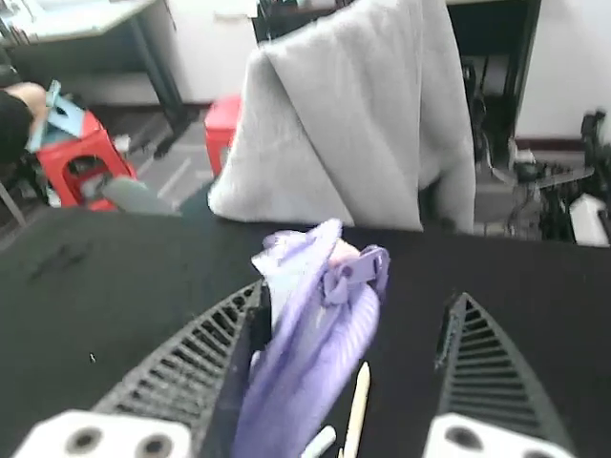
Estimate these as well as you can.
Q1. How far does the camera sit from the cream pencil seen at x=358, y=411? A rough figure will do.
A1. ~16 inches

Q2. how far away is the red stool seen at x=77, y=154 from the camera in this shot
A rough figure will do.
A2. ~61 inches

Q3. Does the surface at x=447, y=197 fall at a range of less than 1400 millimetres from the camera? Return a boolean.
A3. True

